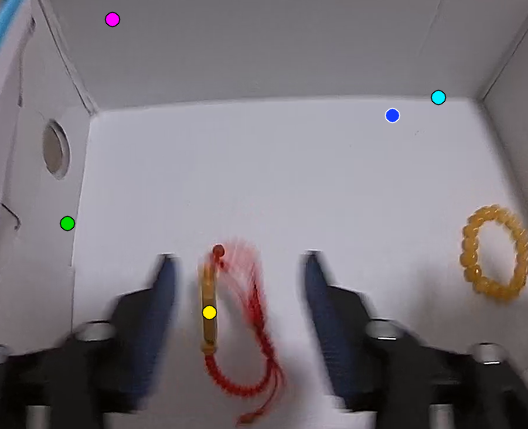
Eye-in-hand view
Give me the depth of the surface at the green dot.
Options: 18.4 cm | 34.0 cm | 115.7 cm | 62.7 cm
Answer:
18.4 cm
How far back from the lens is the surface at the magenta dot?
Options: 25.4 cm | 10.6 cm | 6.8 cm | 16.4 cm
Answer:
16.4 cm
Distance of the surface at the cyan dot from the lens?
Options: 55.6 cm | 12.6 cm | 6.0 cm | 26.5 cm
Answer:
26.5 cm
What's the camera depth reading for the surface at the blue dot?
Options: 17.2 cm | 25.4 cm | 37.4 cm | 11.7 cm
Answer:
25.4 cm
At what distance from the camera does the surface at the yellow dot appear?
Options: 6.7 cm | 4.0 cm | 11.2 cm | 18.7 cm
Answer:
18.7 cm
